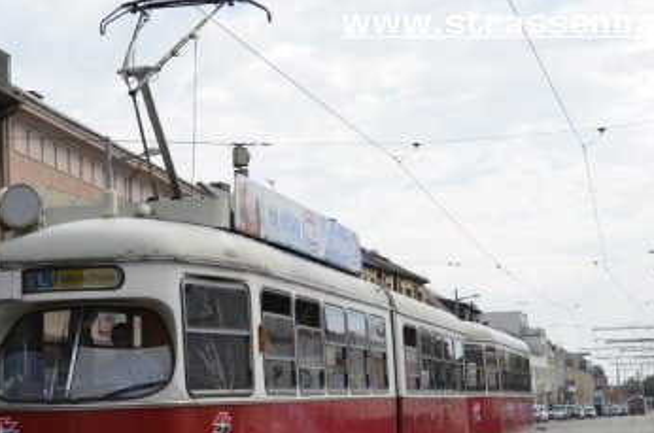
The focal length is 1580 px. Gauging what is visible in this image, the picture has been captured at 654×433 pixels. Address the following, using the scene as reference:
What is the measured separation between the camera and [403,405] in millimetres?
19914

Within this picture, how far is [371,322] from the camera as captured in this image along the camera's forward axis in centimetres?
1834

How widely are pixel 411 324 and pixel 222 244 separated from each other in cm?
909

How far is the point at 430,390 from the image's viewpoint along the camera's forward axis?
876 inches

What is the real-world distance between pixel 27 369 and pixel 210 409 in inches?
56.1

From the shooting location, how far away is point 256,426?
12.8m

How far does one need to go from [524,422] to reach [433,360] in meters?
13.6

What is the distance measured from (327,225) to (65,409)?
6.50 m

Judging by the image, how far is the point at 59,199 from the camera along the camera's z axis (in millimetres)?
42525

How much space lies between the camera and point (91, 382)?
1160 cm

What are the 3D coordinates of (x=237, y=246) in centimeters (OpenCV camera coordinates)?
(-73, 25, 1292)

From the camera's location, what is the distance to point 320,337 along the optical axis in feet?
50.6

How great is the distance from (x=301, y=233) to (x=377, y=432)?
3.06 m

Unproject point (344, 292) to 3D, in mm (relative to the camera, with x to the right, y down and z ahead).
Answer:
(187, 802, 16863)

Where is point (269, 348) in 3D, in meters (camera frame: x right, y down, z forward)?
(-0.49, 1.12, 13.37)

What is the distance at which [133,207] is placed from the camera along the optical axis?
1339 cm

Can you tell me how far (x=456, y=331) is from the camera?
1026 inches

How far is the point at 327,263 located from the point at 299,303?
2.71 metres
